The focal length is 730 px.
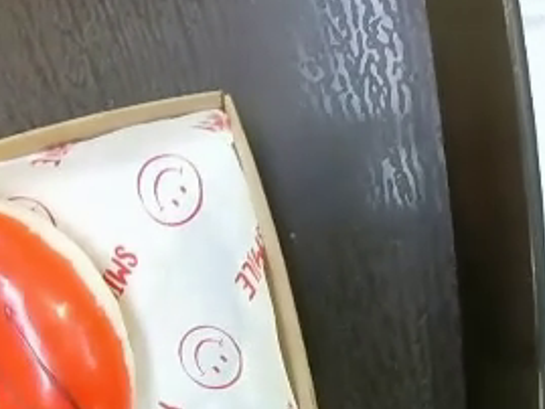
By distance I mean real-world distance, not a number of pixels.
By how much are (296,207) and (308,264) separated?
0.016m

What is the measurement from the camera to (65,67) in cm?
20.3

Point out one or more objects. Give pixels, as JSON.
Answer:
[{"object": "light cardboard boat", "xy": [229, 355]}]

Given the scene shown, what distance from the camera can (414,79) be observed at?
0.193m

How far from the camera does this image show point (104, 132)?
0.612ft

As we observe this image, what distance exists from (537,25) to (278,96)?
0.690 feet

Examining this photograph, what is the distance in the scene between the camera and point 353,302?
19.9 centimetres

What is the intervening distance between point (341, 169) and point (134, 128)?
0.055 meters

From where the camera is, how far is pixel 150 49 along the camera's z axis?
0.658 ft

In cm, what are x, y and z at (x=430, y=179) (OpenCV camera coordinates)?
(4.2, -0.7, 19.5)

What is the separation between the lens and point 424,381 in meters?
0.199

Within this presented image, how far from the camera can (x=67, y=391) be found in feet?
0.532

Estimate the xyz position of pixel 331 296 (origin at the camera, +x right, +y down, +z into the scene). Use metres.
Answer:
(0.016, 0.025, 0.200)

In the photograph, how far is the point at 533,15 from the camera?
34.5 centimetres
